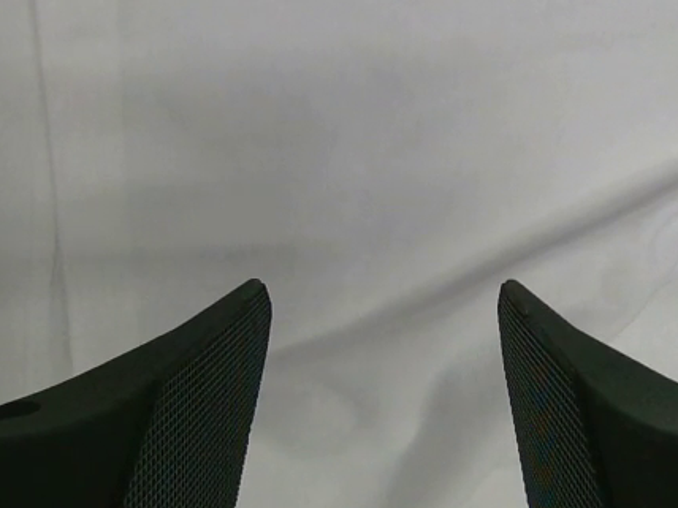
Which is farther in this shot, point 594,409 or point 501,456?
point 501,456

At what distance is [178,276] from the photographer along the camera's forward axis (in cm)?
21.0

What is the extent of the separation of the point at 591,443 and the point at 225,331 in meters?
0.066

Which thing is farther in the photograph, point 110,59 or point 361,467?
point 361,467

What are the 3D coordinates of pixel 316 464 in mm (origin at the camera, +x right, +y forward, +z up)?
(-8, 238, -78)

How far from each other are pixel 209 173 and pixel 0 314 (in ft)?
0.251

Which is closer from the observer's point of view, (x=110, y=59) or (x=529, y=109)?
(x=110, y=59)

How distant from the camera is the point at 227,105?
19.9cm

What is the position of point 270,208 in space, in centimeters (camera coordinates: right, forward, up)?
(-2.2, 21.0, 1.6)

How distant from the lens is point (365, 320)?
0.227 m

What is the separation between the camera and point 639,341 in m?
0.255

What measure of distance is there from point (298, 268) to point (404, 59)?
0.262 ft

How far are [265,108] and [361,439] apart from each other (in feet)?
0.418

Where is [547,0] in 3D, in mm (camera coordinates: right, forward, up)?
(74, 209, 90)

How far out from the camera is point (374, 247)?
221mm

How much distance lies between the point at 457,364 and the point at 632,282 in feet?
0.269

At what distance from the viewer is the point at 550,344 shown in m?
0.098

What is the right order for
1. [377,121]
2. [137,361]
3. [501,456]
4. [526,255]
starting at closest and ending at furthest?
[137,361] → [377,121] → [526,255] → [501,456]

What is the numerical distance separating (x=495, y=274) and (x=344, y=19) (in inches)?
4.23

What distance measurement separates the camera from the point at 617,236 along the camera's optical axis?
0.239 m

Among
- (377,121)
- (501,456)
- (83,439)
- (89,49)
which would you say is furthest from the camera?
(501,456)

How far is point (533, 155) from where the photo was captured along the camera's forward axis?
22.3 centimetres

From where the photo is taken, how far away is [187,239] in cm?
20.8
